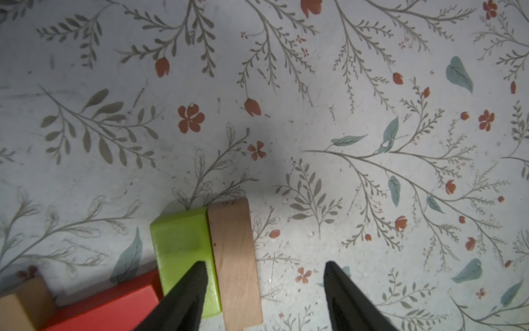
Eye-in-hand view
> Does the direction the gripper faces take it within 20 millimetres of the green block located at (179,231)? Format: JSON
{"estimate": false}
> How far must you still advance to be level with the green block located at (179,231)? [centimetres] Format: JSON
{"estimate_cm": 1.6}
